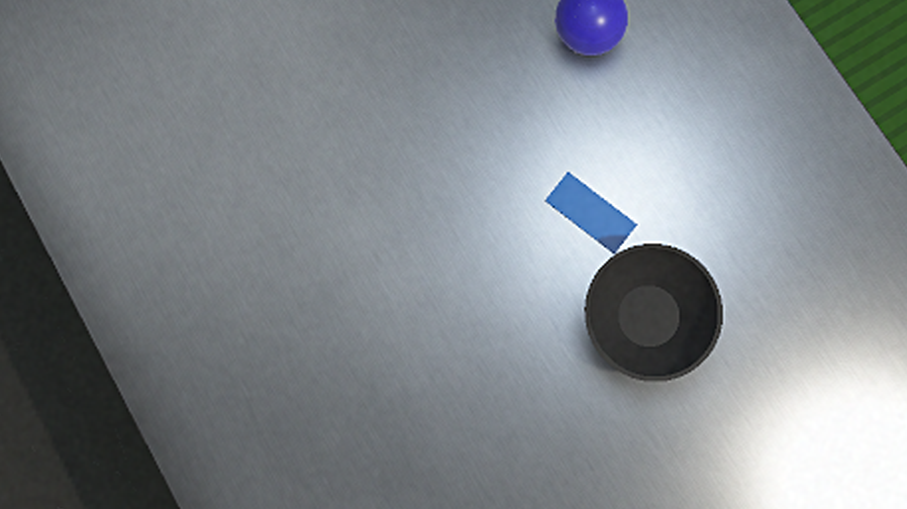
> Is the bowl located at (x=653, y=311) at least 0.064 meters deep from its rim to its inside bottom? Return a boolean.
false
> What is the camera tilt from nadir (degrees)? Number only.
10
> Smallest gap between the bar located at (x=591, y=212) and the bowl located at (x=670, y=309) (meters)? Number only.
0.021
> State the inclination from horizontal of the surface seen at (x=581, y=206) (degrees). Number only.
0
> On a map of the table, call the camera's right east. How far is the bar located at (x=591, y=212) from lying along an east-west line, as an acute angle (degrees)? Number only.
39
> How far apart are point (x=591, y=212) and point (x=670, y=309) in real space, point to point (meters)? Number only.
0.095
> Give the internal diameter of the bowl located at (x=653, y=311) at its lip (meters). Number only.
0.092
